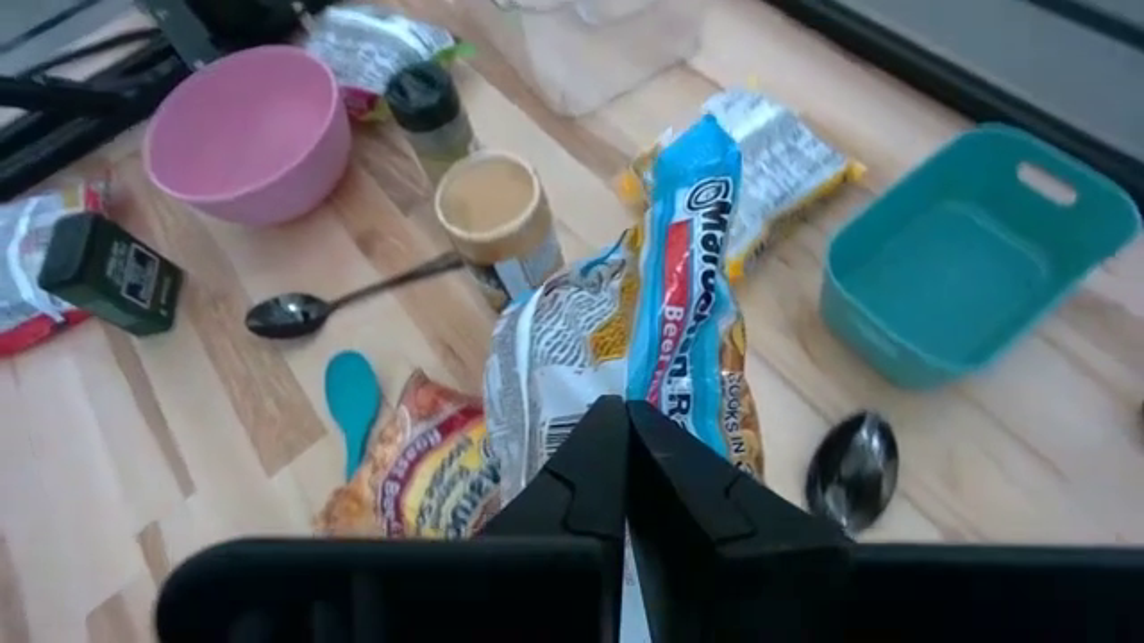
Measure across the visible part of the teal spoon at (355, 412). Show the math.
Actual span: about 3.1 cm
Opposite edges: (334, 418), (379, 407)
Span in the image = sqrt((379 - 334)^2 + (418 - 407)^2) = 46 px
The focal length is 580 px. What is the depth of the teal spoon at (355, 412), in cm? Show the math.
Distance from the camera = focal length * actual span / span in the image = 580 * 3.1 / 46 = 39.1 cm
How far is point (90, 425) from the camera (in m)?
0.41
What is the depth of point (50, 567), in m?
0.37
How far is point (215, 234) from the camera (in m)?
0.47
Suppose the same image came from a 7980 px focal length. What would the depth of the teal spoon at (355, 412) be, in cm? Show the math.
Distance from the camera = focal length * actual span / span in the image = 7980 * 3.1 / 46 = 537.8 cm
